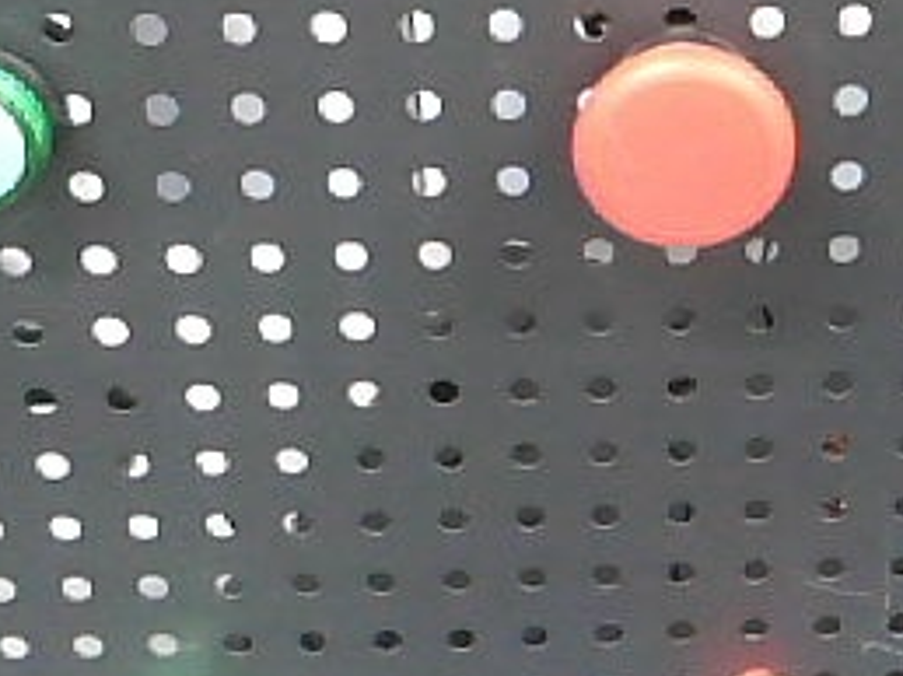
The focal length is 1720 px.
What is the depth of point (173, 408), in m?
0.344
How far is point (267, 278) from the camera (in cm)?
33.1
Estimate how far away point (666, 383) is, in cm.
34.5
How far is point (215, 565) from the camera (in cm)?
36.1
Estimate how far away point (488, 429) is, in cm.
34.8
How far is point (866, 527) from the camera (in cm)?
36.3
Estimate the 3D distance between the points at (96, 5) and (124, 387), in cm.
8.0
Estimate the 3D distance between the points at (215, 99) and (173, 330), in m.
0.051
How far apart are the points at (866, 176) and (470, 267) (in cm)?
7.8
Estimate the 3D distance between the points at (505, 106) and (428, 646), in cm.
12.8
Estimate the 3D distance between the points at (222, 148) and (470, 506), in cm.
9.2
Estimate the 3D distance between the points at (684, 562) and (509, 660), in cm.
4.6
